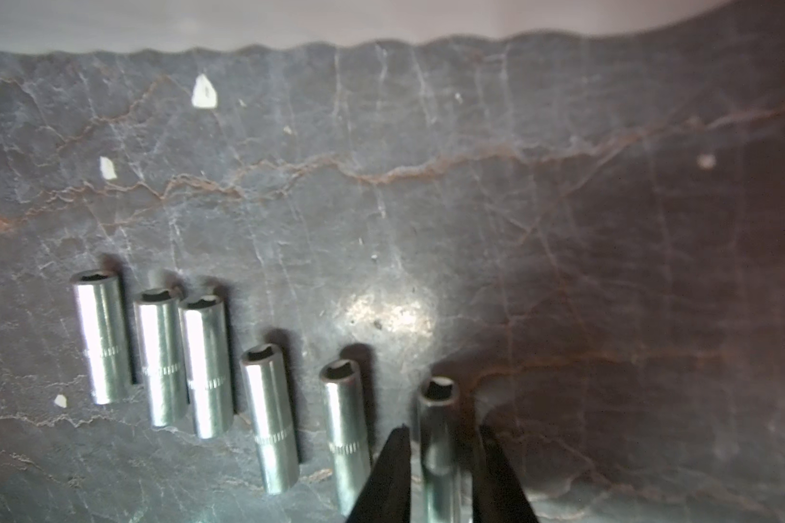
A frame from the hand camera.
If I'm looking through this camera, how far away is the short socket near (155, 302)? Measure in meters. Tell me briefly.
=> 0.103 metres, roughly.
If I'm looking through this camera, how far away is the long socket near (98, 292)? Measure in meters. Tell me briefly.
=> 0.111 metres, roughly.
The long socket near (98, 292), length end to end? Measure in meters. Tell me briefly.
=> around 0.048 metres
